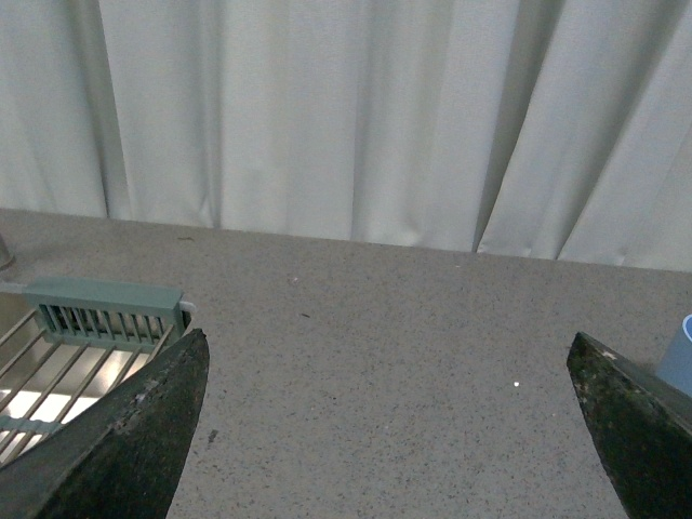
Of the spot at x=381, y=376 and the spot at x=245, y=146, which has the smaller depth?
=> The spot at x=381, y=376.
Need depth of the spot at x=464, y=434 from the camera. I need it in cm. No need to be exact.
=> 39 cm.
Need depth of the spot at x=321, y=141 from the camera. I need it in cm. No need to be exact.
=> 58 cm.
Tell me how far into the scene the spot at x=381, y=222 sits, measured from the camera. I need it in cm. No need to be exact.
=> 65 cm.
